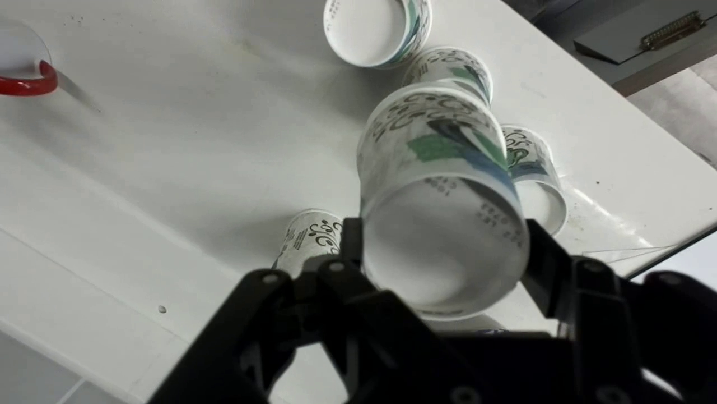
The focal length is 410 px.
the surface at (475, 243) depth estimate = 16.5 cm
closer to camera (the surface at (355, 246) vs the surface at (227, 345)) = the surface at (227, 345)
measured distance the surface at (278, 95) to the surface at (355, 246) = 33.0 cm
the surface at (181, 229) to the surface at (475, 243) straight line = 45.1 cm
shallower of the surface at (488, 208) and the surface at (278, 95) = the surface at (488, 208)
